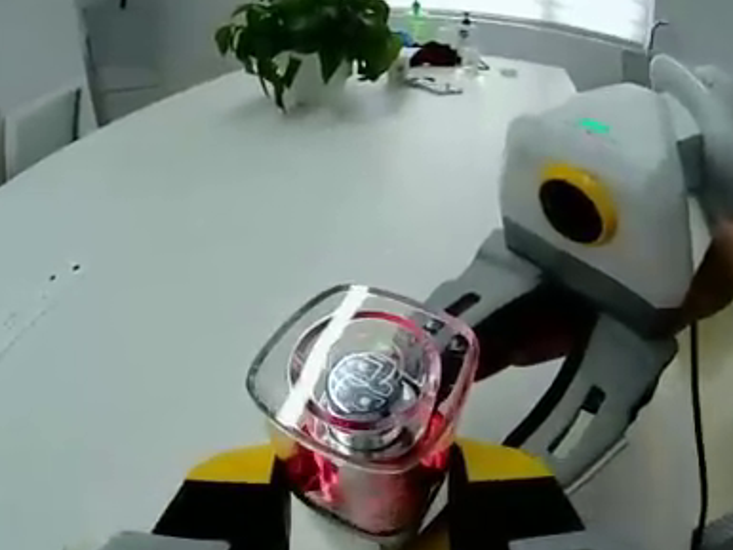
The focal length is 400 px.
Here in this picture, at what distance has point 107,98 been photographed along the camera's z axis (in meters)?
2.796

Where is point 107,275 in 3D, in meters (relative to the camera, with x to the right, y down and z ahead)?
(-0.276, 0.002, 0.365)

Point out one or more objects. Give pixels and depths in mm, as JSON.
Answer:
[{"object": "table", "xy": [128, 263], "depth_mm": 380}]

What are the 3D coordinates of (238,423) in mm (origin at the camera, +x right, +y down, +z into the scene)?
(-83, 98, 243)

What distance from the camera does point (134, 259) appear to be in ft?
1.261

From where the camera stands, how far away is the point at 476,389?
0.261 metres

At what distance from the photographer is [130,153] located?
657 mm

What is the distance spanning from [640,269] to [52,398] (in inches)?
14.89

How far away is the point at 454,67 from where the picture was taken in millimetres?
1199

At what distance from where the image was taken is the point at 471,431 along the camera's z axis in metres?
0.237

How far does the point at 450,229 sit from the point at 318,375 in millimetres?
362

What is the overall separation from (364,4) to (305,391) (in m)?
0.832

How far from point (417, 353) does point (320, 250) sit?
1.053 feet

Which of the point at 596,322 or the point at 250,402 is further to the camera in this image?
the point at 250,402

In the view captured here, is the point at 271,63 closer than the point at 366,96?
Yes

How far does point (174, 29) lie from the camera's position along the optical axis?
89.23 inches

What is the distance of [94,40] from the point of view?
8.083 ft

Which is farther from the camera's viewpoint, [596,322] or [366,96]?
[366,96]
